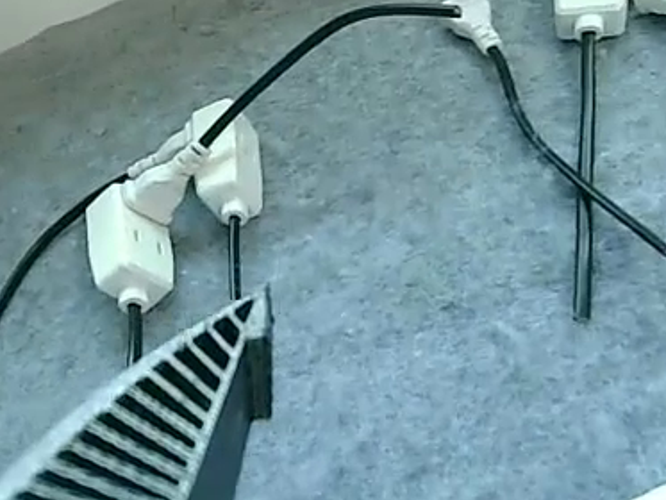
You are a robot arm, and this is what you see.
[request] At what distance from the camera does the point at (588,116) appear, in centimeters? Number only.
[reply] 31.3
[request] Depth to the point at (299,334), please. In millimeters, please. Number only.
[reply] 295
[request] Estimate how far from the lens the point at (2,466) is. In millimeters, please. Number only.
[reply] 296
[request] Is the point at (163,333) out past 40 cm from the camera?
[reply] No.
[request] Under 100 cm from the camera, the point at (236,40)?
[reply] Yes.
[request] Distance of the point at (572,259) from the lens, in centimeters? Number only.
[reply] 28.3
